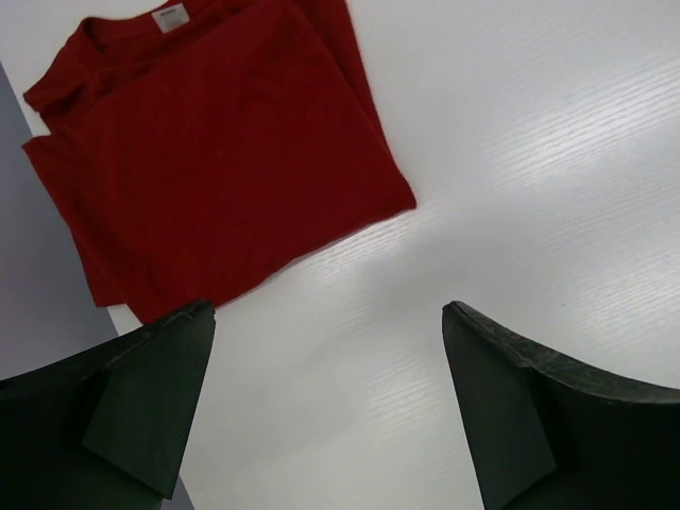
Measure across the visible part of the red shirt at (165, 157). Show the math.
True size ~ 26.8 cm
Edges: (53, 197), (366, 86)
Apparent size = sqrt((366 - 53)**2 + (197 - 86)**2) = 332 px
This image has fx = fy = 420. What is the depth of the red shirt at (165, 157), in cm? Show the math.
Distance from the camera = focal length * true size / apparent size = 420 * 26.8 / 332 = 33.9 cm
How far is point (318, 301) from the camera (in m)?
0.343
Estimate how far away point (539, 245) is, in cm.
31.2
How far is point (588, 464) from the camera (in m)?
0.062
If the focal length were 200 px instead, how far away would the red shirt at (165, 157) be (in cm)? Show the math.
Distance from the camera = focal length * true size / apparent size = 200 * 26.8 / 332 = 16.1 cm
